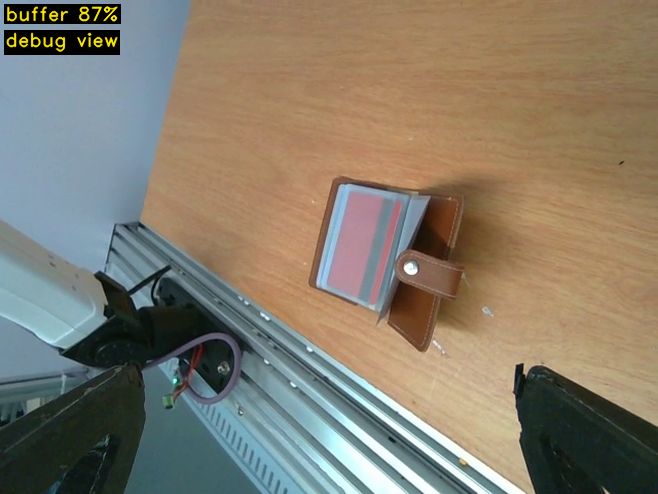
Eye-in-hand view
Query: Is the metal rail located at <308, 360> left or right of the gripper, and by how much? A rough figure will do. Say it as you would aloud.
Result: Two centimetres to the left
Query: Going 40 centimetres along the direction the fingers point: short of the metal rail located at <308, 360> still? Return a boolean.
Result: False
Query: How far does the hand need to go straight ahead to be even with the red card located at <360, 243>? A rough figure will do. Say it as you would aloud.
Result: Twenty-three centimetres
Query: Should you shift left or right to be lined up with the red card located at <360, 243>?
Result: Right
